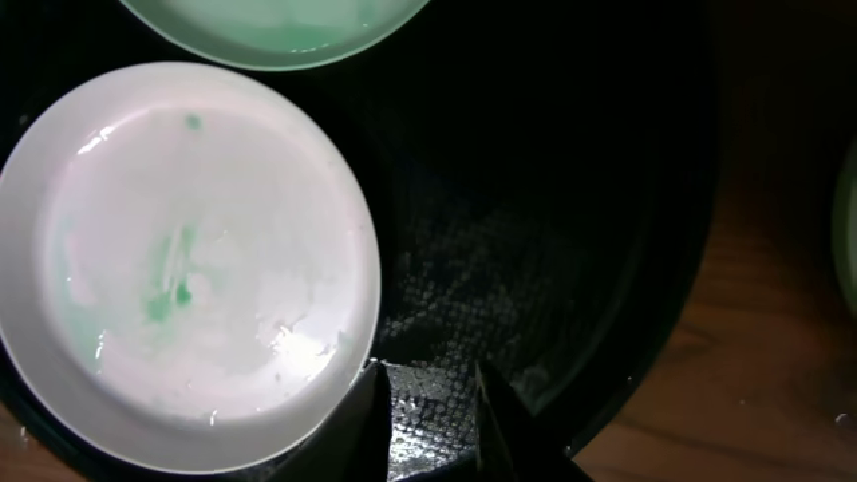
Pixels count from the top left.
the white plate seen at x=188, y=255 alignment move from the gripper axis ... Left 11.5cm, down 2.2cm.
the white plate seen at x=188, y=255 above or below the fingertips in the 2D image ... Above.
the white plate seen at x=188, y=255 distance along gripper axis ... 11.4cm.
